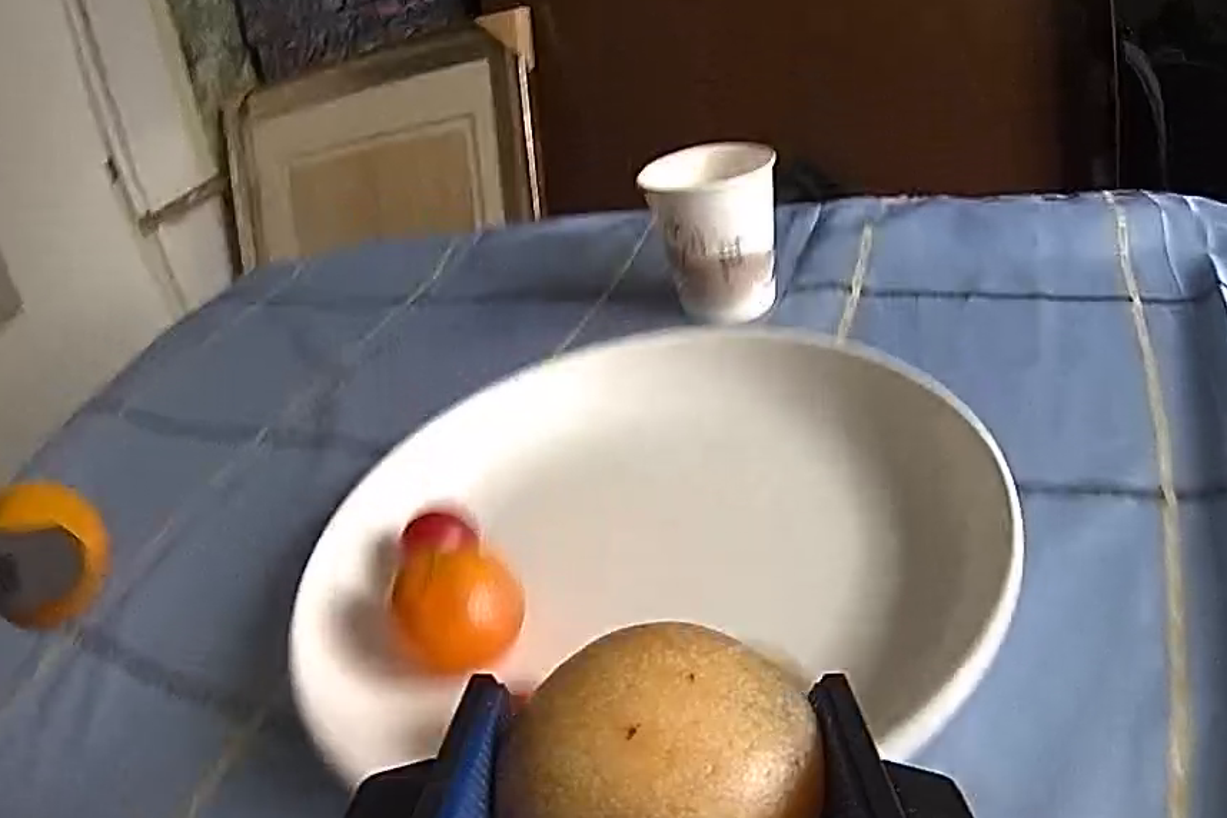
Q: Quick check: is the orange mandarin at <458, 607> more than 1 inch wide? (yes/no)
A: Yes.
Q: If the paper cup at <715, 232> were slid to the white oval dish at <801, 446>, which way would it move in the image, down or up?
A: Down.
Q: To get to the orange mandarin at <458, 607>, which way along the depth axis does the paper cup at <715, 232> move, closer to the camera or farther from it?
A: Closer.
